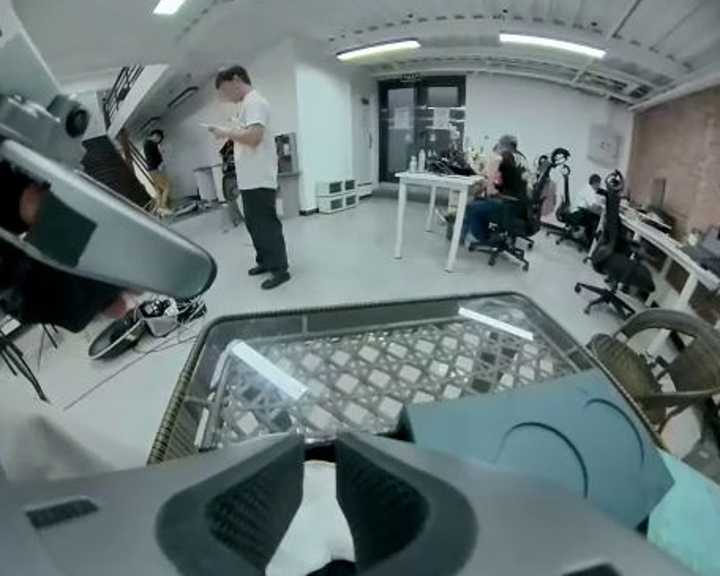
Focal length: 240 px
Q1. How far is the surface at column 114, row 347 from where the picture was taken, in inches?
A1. 36.2 in

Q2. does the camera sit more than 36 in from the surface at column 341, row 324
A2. no

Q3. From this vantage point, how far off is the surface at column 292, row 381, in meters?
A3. 0.281 m

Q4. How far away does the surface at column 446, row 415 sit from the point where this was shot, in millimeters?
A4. 165 mm

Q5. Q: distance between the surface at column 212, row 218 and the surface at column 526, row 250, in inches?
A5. 178.3 in

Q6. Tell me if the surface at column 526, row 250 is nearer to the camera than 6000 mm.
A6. yes

